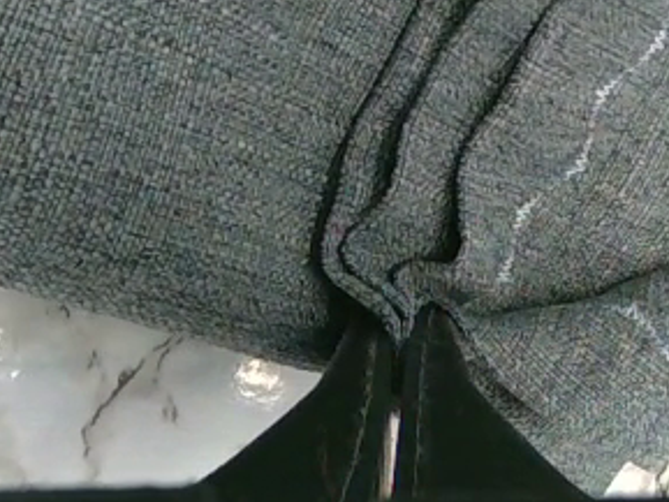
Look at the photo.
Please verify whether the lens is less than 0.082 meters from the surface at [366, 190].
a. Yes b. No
b
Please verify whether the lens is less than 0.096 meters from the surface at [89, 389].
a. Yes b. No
b
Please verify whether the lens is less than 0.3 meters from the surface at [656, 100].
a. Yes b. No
a
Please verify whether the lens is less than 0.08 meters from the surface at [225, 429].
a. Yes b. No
b
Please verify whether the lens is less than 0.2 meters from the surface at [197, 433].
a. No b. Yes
b
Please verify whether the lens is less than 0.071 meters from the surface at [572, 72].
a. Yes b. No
b
